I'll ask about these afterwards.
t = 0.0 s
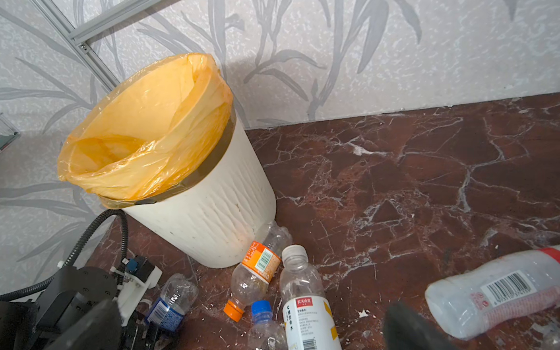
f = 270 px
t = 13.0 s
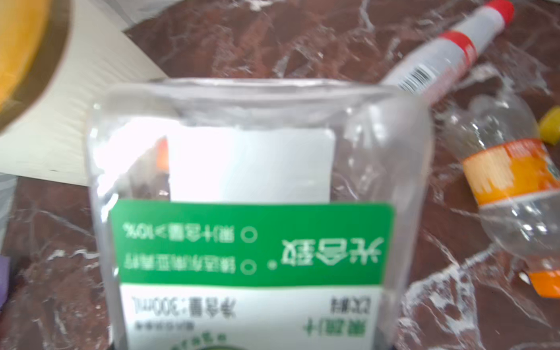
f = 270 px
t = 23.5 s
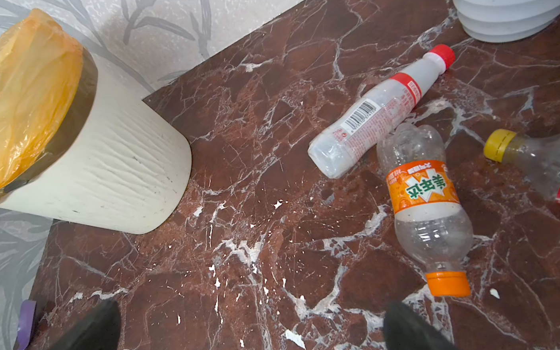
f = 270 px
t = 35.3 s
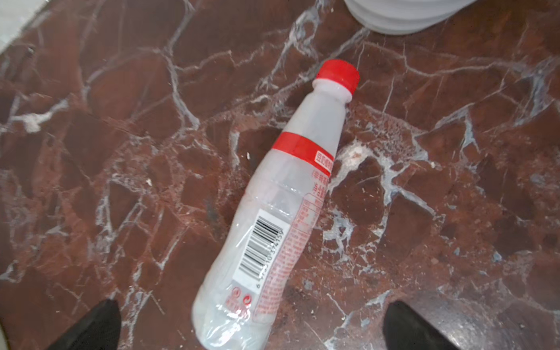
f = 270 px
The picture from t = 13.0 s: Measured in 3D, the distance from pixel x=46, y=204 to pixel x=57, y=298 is 8 inches.
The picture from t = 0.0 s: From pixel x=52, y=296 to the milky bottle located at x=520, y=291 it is 20 inches.
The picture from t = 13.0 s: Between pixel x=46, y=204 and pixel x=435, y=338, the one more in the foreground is pixel x=435, y=338.
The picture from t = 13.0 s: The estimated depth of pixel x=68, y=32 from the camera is 10 inches.
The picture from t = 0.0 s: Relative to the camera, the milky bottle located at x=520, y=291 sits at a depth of 13 inches.
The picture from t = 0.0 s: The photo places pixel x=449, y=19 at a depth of 19 inches.
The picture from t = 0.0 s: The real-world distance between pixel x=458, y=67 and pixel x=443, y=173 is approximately 8 inches.
